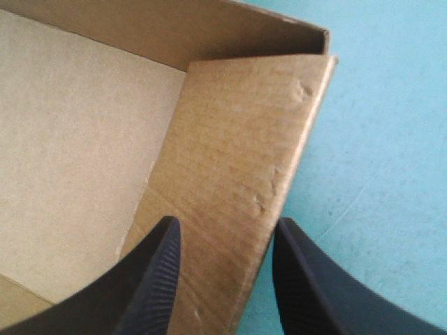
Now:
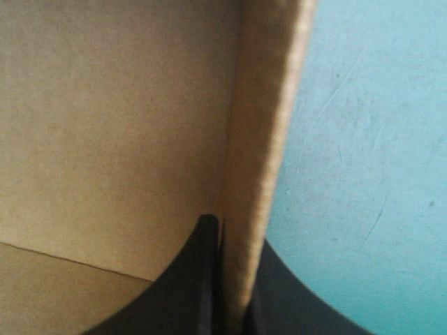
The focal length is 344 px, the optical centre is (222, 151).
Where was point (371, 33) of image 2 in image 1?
[374, 172]
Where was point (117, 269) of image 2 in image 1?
out of view
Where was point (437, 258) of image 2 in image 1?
out of view
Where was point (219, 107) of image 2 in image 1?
hidden
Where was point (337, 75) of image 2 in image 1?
[330, 213]
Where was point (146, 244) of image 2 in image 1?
out of view
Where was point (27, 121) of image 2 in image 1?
out of view
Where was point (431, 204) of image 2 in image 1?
out of view
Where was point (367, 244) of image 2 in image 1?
out of view
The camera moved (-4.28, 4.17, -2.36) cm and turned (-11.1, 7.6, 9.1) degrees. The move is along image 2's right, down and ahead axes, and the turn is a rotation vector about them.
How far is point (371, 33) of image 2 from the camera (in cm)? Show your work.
Match in image 1: (374, 172)
Lens distortion: small
Corrected for the turn = (374, 172) rotated by (11.1, -7.6, -9.1) degrees = (320, 86)
Shift in y = 86 − 33 = 53 px
Pixels from centre = 86 − 151 = -65 px
Depth = (focal length × move down − pixels from centre × move ahead) ÷ shift = (344 × 4.17 − (-65) × (-2.36)) ÷ 53 = (1434.48 − 153.4) ÷ 53 = 1281.08 ÷ 53 = 24.2 cm
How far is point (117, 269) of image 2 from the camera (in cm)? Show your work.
Match in image 1: out of view, so can't triangulate
Depth by eye ≈ 19.2 cm
